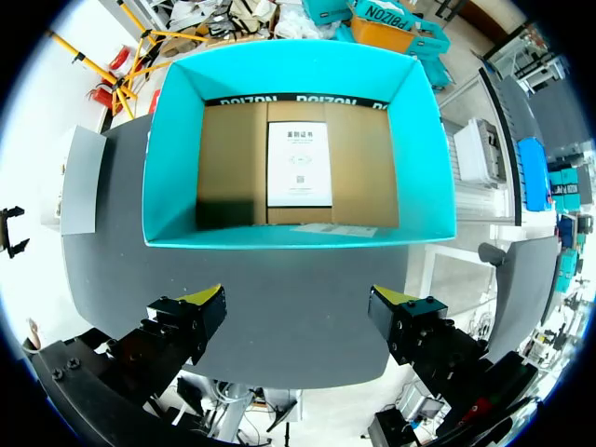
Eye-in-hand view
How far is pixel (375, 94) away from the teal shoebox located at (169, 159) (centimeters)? 37 centimeters
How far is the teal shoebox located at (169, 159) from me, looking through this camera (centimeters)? 24 centimeters
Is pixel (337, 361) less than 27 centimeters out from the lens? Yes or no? no
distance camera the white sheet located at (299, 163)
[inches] 14 inches
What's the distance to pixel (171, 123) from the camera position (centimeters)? 23 centimeters
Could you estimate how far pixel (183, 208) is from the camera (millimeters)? 291 millimeters
